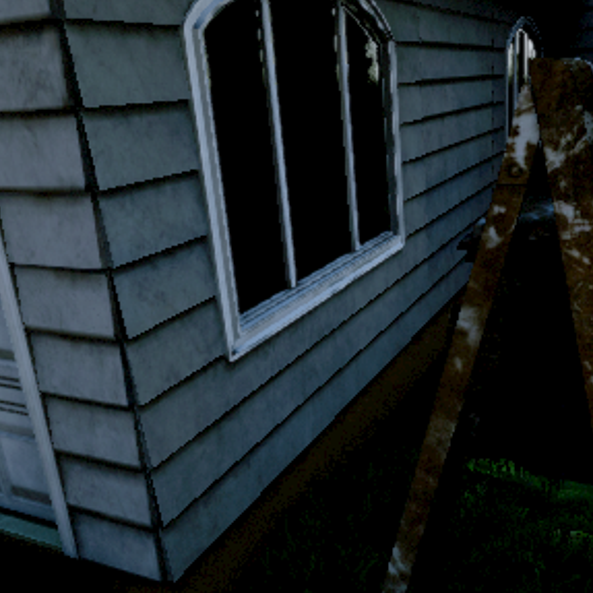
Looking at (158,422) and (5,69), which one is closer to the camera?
(5,69)

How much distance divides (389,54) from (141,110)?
2153 mm

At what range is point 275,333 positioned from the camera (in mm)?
3124

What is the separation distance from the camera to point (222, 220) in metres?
2.68

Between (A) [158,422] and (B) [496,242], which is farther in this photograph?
(A) [158,422]

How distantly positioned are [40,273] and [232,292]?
2.37ft

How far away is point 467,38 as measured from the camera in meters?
5.35

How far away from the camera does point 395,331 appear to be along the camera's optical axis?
443 centimetres

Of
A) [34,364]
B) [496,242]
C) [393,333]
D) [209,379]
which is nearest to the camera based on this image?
[496,242]

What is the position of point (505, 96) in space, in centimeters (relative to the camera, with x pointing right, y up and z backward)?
(216, 206, -658)

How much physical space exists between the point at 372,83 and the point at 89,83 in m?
2.25

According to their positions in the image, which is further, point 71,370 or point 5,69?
point 71,370

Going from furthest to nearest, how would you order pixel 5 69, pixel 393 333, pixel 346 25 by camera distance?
pixel 393 333 > pixel 346 25 > pixel 5 69

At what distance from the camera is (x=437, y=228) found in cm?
503

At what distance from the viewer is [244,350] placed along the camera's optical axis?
113 inches

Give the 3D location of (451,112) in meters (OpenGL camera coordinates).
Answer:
(1.25, 1.47, -5.15)

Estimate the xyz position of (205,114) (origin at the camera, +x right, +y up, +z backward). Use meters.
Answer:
(-0.33, 0.69, -2.56)

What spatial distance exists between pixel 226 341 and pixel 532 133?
1517 mm

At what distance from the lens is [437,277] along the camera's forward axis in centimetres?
509

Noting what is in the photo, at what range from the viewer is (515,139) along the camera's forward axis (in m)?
1.76

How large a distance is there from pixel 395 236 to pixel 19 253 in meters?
2.46

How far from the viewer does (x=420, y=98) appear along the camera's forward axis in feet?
14.8

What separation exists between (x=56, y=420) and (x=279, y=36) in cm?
191
